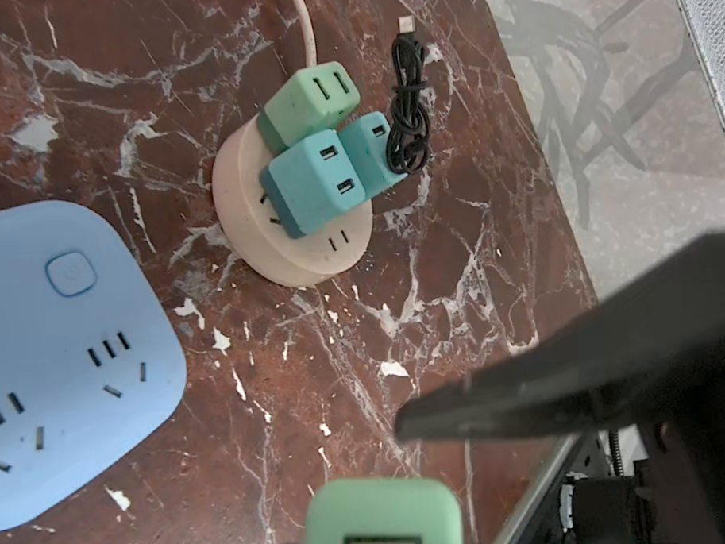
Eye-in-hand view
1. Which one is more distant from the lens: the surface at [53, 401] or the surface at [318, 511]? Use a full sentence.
Between the surface at [53, 401] and the surface at [318, 511], the object deeper in the scene is the surface at [53, 401].
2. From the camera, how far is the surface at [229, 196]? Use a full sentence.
Relative to the camera, the surface at [229, 196] sits at a depth of 0.298 metres.
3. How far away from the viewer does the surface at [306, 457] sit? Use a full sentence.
The estimated depth of the surface at [306, 457] from the camera is 0.310 metres.
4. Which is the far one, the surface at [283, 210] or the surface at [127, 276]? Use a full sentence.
Of the surface at [283, 210] and the surface at [127, 276], the more distant from the viewpoint is the surface at [283, 210].
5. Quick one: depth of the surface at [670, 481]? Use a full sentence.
By my estimate, the surface at [670, 481] is 0.137 metres from the camera.
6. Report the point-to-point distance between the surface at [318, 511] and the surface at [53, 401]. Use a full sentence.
The surface at [318, 511] and the surface at [53, 401] are 0.159 metres apart.
